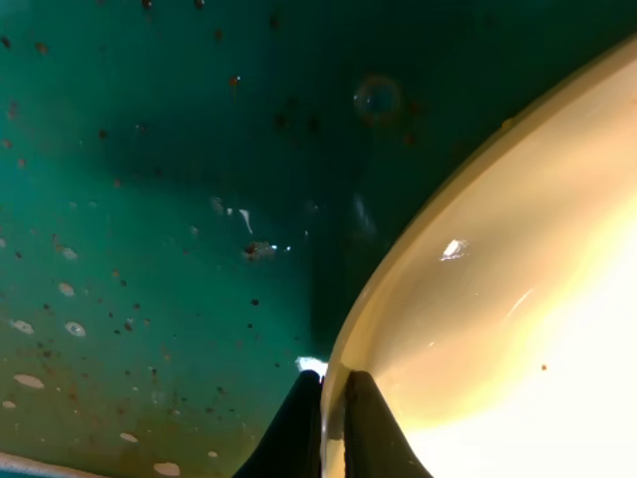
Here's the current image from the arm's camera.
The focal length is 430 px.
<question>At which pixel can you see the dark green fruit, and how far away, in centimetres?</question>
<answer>I can't see the dark green fruit here.</answer>
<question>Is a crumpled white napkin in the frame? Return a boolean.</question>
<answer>False</answer>
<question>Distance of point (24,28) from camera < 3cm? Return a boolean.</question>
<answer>False</answer>
